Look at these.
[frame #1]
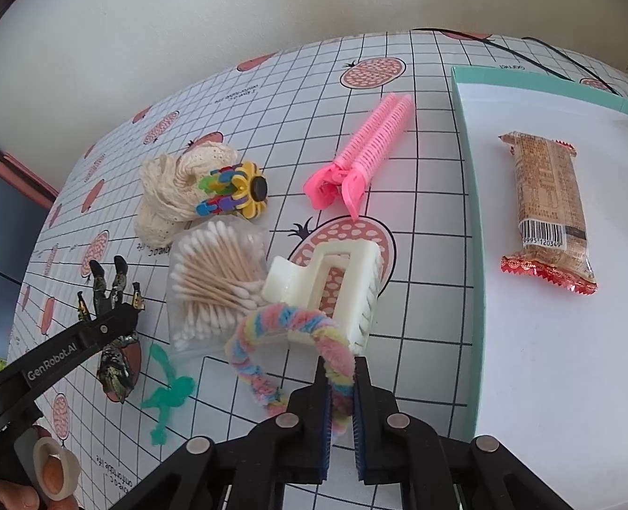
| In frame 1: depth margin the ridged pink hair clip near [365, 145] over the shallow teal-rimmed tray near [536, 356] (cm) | 6.6 |
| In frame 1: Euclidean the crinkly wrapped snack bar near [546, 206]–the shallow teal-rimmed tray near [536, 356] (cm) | 7.3 |
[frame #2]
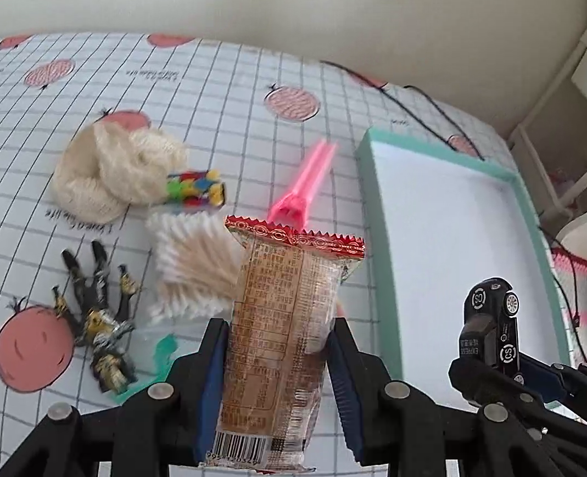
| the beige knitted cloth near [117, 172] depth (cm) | 21.8 |
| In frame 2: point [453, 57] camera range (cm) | 47.4 |
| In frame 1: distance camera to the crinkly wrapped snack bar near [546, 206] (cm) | 10.4 |
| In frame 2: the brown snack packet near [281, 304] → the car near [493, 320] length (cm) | 11.8 |
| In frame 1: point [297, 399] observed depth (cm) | 8.8 |
